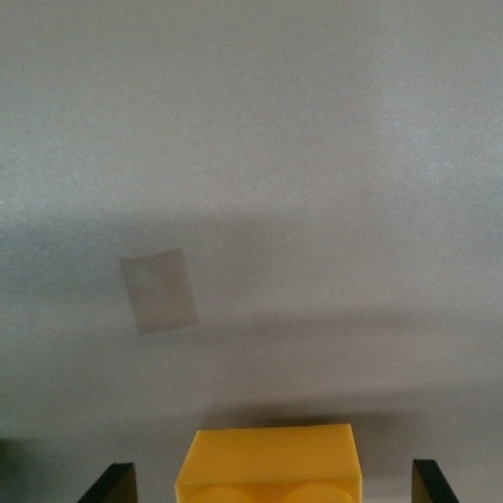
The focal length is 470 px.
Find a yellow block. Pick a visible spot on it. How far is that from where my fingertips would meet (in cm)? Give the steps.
Where the fingertips would meet: at (276, 470), depth ~ 16.4 cm
Yellow block: at (262, 492), depth ~ 15.8 cm
Forward = object depth - fingertip depth = 15.8 - 16.4 = -0.6 cm
Right of the fingertips ~ -0.4 cm
Down from the fingertips ~ 0.5 cm
Total distance = sqrt(forward**2 + right**2 + down**2) = sqrt((-0.6)**2 + (-0.4)**2 + 0.5**2) = 0.9 cm
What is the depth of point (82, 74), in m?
0.16
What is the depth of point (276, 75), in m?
0.17
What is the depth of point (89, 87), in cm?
16.3
